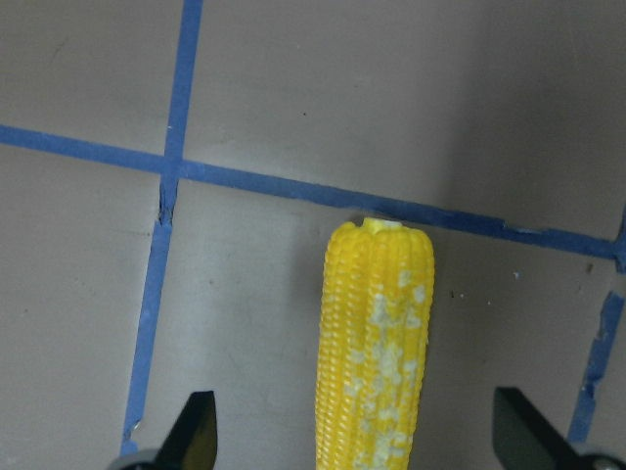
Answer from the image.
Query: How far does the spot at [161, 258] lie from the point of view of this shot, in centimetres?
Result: 24.7 centimetres
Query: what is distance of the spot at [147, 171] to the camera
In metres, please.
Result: 0.242 metres
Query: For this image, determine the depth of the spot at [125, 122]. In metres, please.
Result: 0.239 metres
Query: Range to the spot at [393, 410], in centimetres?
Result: 20.0 centimetres
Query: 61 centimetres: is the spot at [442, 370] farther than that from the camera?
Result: No
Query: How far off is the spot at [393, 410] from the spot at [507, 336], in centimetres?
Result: 8.1 centimetres
